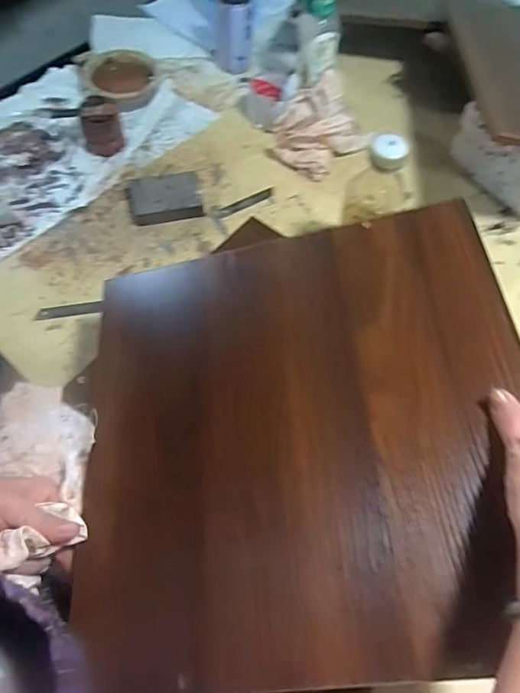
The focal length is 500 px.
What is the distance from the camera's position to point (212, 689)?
13.02 inches

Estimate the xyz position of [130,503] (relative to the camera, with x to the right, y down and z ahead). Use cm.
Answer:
(-11.0, 13.3, 42.2)

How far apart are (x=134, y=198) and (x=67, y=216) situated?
0.342 feet

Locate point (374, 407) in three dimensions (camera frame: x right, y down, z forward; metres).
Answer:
(0.094, 0.050, 0.407)

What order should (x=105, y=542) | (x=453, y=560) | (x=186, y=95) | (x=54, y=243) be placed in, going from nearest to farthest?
(x=453, y=560), (x=105, y=542), (x=54, y=243), (x=186, y=95)

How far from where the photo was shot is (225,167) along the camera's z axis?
2.587 feet

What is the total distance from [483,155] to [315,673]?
714mm

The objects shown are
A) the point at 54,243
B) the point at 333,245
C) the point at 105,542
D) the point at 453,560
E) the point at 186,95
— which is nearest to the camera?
the point at 453,560

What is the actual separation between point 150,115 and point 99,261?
1.049 ft

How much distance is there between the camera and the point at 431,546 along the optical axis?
0.340 metres

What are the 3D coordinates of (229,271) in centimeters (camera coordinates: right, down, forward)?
(-3.1, -7.8, 51.3)

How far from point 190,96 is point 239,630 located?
2.860 ft

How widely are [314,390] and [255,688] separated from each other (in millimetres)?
221

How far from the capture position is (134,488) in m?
0.430

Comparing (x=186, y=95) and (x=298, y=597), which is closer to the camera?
(x=298, y=597)

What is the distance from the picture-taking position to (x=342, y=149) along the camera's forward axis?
0.779 metres

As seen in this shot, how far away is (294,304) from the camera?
485 mm

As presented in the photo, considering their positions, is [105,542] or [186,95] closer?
[105,542]

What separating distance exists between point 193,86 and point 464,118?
1.584ft

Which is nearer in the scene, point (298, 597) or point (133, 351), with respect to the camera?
point (298, 597)

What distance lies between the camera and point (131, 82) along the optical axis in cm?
91.7

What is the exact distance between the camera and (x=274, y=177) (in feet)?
2.562

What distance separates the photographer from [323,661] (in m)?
0.328
